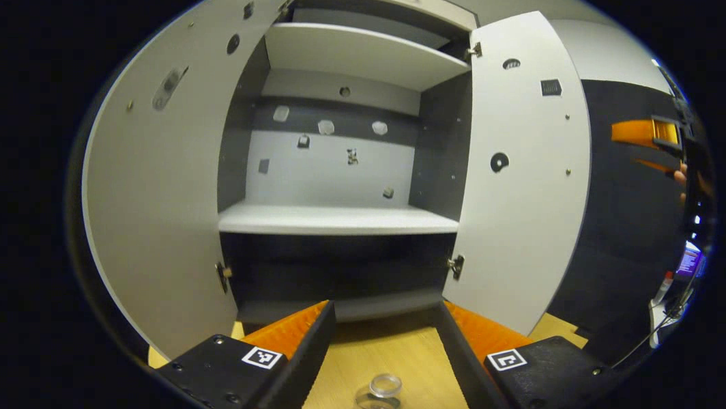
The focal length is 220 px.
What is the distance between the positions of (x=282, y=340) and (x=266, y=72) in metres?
0.649

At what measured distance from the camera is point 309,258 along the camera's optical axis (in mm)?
583

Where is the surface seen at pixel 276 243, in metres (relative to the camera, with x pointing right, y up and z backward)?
(-0.244, -0.119, -0.564)

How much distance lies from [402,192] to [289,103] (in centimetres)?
44.0

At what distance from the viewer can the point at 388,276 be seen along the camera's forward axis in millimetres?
511

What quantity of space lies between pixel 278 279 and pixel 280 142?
38.8 cm

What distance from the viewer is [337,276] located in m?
0.492

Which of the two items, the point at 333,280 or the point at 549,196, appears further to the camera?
the point at 333,280

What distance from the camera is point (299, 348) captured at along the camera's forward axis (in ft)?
0.264

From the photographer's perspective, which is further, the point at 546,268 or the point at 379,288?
the point at 379,288

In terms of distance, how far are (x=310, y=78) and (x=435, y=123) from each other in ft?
1.255

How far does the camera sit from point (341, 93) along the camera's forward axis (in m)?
0.544

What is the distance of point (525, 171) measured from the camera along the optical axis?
0.259 m

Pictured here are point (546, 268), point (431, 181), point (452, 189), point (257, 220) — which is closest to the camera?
point (546, 268)

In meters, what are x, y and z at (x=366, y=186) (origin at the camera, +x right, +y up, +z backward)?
(0.008, 0.057, -0.609)

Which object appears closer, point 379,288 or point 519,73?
point 519,73

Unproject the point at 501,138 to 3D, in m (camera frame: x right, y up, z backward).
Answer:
(0.236, 0.134, -0.306)

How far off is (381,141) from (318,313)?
55.7 centimetres

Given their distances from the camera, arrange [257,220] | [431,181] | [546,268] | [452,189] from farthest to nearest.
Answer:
[431,181] > [452,189] > [257,220] > [546,268]

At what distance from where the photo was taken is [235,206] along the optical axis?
1.318 feet

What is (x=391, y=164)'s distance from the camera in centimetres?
61.7

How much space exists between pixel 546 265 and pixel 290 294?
46.1 centimetres

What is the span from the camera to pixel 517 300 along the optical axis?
0.243 m
